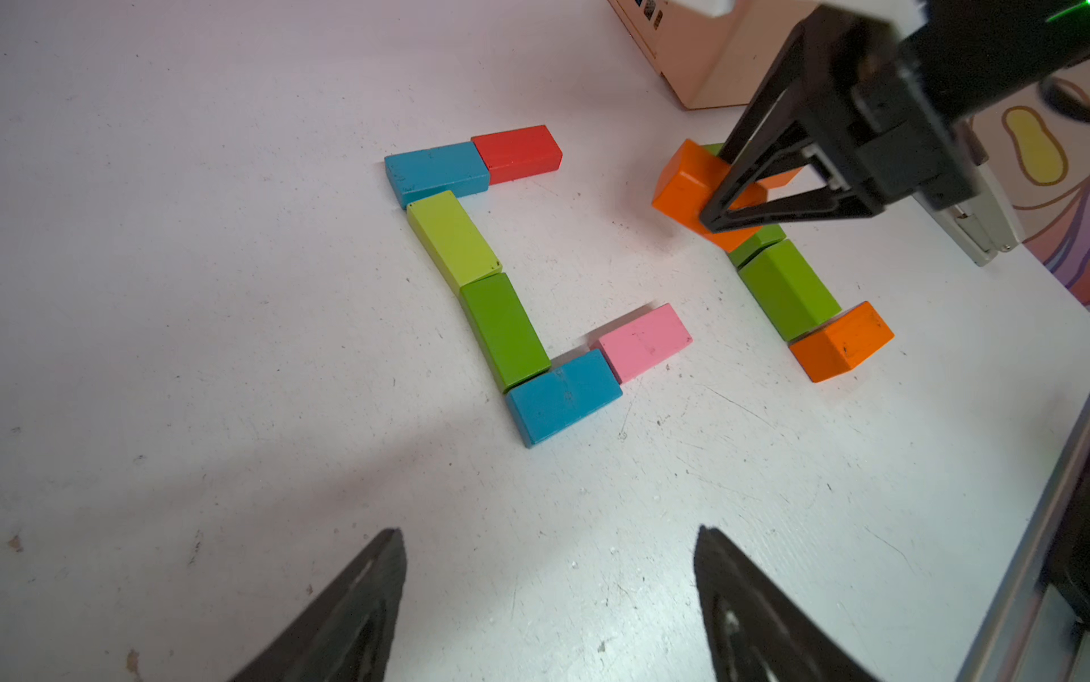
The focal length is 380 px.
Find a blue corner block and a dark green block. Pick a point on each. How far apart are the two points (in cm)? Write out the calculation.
Blue corner block: at (569, 391), depth ≈ 20.6 cm
Dark green block: at (501, 325), depth ≈ 21.3 cm
Offset in the image plane ≈ 5.1 cm
Depth offset = 21.3 - 20.6 = 0.7 cm
Distance = sqrt(offset in the image plane^2 + depth offset^2) = sqrt(5.1^2 + 0.7^2) = 5.1 cm
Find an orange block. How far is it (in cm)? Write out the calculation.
Location: (834, 349)
Edge pixels: (802, 368), (882, 320)
Size in pixels = sqrt((882 - 802)^2 + (368 - 320)^2) = 93 px
Actual size ≈ 6.4 cm
Depth = focal length * actual size / size in pixels = 380 * 6.4 / 93 = 26.2 cm
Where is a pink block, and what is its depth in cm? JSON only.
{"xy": [653, 337], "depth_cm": 23.4}
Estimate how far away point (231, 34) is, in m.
0.263
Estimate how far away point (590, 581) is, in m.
0.187
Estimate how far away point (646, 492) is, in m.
0.211
